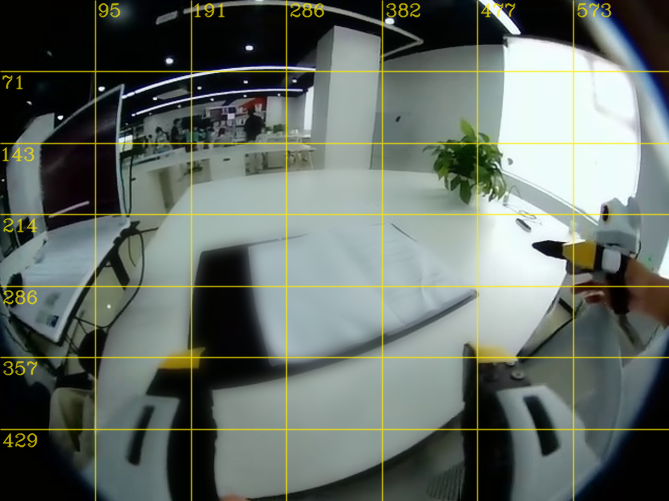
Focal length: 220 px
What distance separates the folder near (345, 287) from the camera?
about 35.4 cm

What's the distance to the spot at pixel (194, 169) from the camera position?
about 422.6 cm

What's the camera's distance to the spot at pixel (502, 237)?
about 61.1 cm

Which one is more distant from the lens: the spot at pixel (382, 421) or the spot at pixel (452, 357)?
the spot at pixel (452, 357)

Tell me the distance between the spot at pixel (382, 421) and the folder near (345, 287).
about 21.6 cm

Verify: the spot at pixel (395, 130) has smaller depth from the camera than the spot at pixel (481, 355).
nope

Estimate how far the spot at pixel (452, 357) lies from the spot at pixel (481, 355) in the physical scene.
about 21.7 cm

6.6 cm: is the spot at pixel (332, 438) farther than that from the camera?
yep

